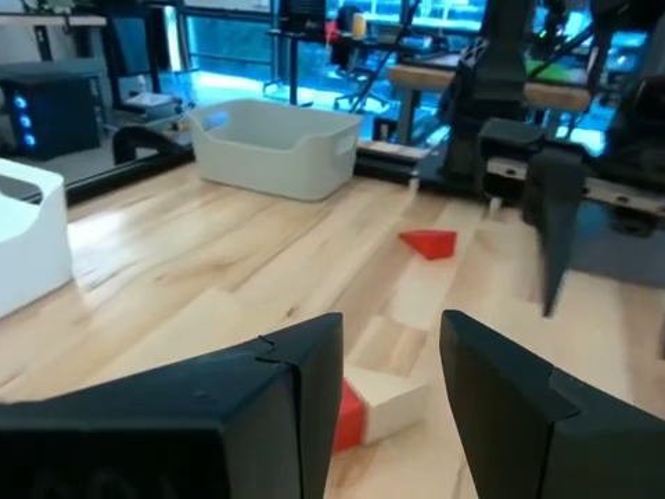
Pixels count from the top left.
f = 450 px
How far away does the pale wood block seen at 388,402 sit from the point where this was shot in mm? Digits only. 235
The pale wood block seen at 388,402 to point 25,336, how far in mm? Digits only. 250
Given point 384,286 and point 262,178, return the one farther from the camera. point 262,178
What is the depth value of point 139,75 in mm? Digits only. 4140
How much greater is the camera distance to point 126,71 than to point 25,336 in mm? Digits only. 3696
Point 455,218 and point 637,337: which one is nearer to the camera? point 637,337
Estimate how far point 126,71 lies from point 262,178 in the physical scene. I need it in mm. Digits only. 4134
